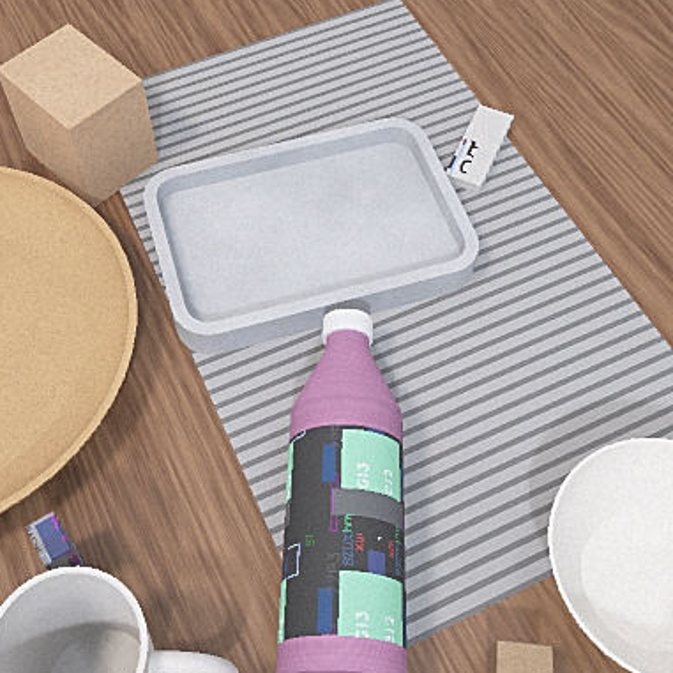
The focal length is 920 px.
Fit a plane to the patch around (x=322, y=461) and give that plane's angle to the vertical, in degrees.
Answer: About 66°
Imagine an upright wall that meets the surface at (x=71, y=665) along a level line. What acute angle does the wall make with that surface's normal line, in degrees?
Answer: About 0°
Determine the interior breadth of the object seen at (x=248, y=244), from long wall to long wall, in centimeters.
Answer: About 12.0 cm
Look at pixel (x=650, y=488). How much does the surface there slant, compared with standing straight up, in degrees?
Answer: About 35°
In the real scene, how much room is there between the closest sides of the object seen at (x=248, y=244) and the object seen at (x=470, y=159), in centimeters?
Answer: About 0.6 cm
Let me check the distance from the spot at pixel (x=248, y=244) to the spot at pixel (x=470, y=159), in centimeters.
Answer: About 17.2 cm
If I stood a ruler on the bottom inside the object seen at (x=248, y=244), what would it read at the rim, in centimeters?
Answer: About 1.7 cm
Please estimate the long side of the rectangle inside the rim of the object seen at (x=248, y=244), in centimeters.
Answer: About 18.6 cm
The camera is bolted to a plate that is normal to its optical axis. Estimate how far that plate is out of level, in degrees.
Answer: About 29°
